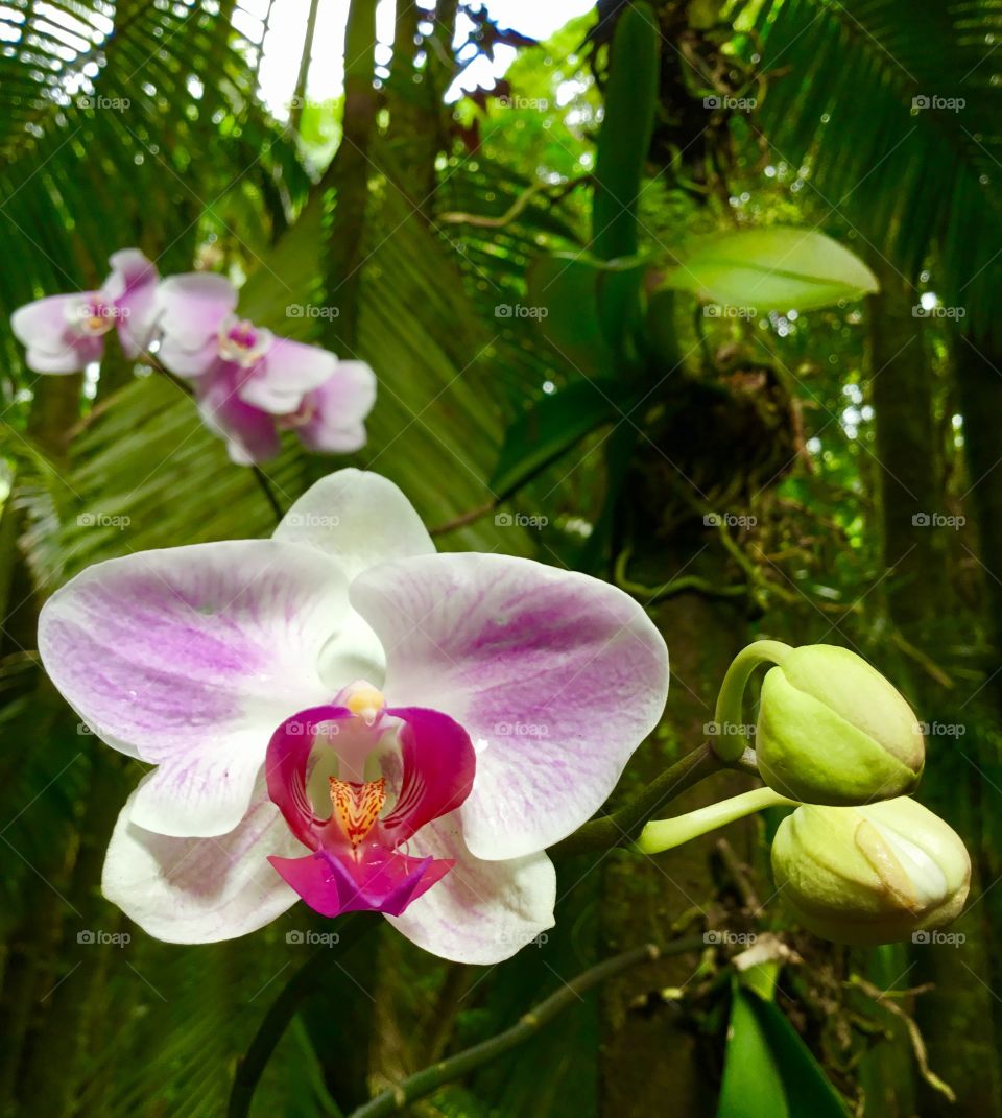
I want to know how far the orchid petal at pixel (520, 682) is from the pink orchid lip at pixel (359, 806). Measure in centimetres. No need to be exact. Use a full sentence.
Taking depth into account, the orchid petal at pixel (520, 682) and the pink orchid lip at pixel (359, 806) are 3 centimetres apart.
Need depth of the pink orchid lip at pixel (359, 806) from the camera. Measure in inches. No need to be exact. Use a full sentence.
The distance between the lens and the pink orchid lip at pixel (359, 806) is 8 inches.
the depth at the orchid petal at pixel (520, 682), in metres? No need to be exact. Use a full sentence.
In this image, the depth of the orchid petal at pixel (520, 682) is roughly 0.20 metres.
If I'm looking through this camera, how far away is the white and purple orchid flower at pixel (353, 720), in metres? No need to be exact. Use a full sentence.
From where the picture was taken, the white and purple orchid flower at pixel (353, 720) is about 0.21 metres away.
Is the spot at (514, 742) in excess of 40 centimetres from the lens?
no
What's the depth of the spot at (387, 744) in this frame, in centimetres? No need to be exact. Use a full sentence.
From where the picture was taken, the spot at (387, 744) is about 21 centimetres away.
